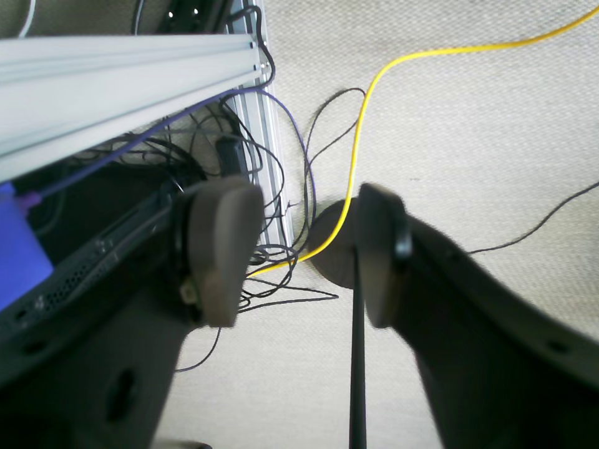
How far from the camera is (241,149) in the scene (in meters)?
0.60

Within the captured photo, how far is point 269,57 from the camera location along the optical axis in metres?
0.54

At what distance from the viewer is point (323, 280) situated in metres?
0.71

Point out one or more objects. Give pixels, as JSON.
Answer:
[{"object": "yellow cord", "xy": [359, 125]}]

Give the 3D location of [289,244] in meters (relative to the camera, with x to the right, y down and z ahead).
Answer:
(-0.021, 0.040, 0.698)

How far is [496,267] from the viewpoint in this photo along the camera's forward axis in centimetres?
66.2

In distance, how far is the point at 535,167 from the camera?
562 millimetres

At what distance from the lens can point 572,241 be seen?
611 millimetres

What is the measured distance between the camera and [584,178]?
1.830 feet

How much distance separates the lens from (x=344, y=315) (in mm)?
755

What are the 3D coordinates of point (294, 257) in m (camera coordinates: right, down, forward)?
(-0.009, 0.066, 0.684)
